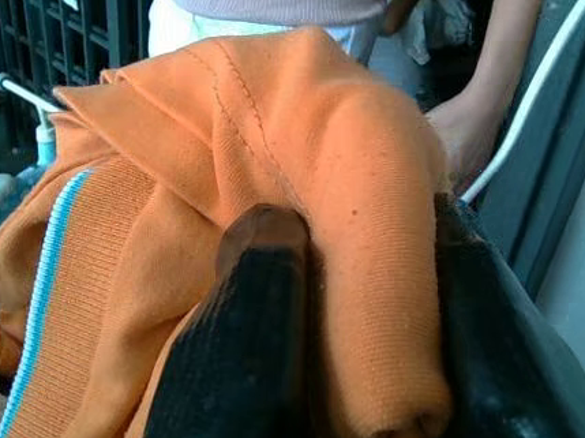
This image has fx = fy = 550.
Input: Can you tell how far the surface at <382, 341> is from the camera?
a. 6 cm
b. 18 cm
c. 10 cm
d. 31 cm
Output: a
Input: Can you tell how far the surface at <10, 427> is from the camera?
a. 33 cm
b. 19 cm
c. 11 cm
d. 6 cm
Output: c
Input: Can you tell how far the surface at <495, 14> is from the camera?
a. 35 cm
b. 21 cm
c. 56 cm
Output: c
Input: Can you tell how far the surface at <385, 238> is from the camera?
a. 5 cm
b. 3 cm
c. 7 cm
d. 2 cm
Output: c
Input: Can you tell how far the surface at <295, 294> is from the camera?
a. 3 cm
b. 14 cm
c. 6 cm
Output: c
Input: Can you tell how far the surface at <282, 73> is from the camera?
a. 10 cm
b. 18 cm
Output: a
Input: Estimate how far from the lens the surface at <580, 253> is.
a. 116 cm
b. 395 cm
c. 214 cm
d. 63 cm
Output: d
